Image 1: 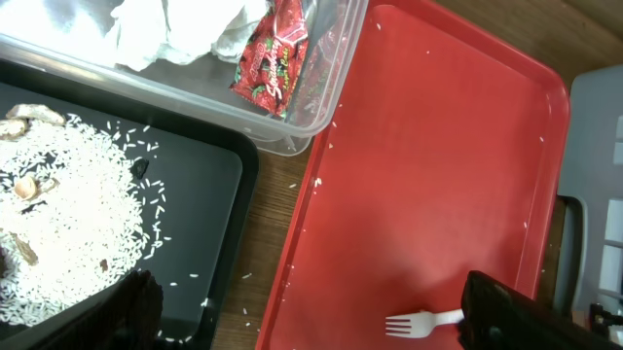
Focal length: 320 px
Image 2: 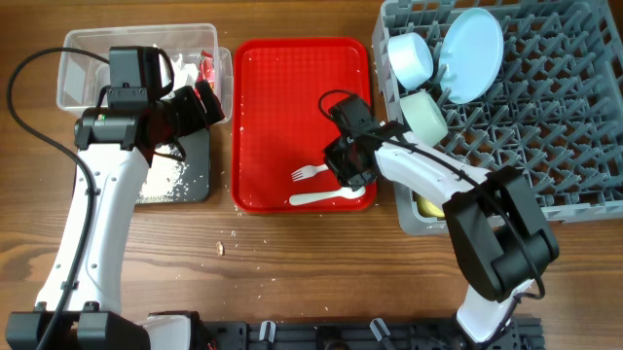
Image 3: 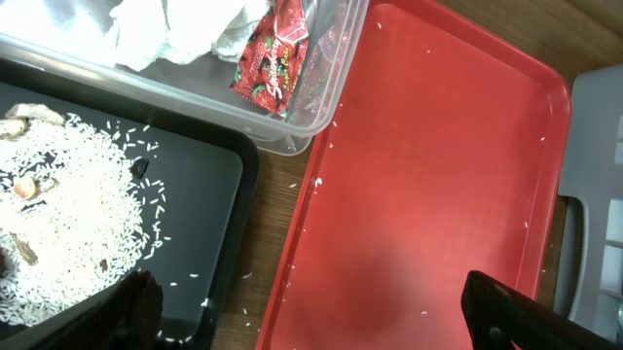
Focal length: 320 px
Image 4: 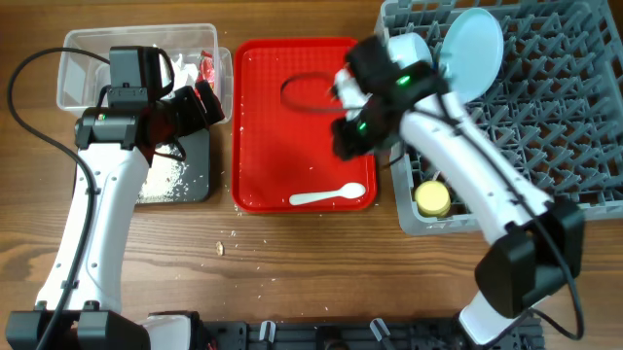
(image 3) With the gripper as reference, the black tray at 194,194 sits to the left.
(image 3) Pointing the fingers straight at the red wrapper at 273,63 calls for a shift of 3.4 centimetres left and 4.0 centimetres up.
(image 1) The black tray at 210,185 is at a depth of 26.9 centimetres.
